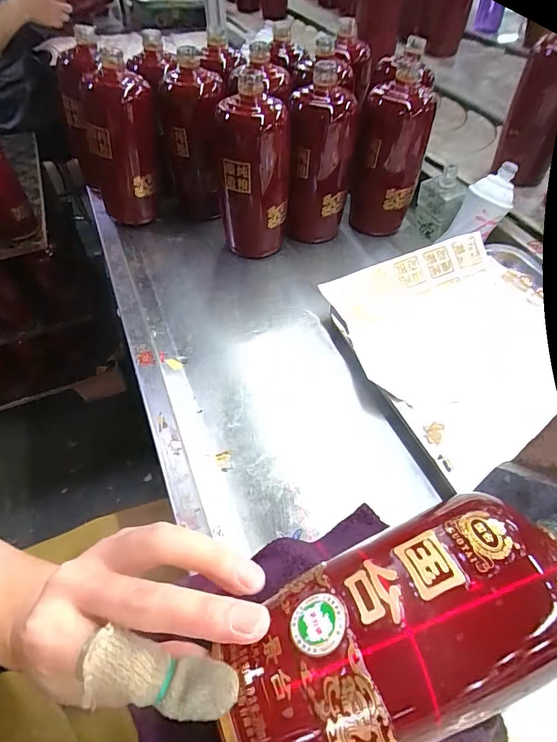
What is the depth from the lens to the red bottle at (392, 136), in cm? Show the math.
Edges: (418, 38), (368, 235)
Real size across the view ≈ 25.9 cm
Size in pixels = √((418 - 368)² + (235 - 38)²) = 203 px
Focal length ≈ 410 px
Depth = focal length · real size / size in pixels = 410 · 25.9 / 203 = 52.3 cm
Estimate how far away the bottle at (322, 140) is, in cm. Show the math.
Edges: (324, 59), (319, 244)
Real size across the view ≈ 23.0 cm
Size in pixels = √((324 - 319)² + (244 - 59)²) = 185 px
Depth = focal length · real size / size in pixels = 410 · 23.0 / 185 = 51.0 cm
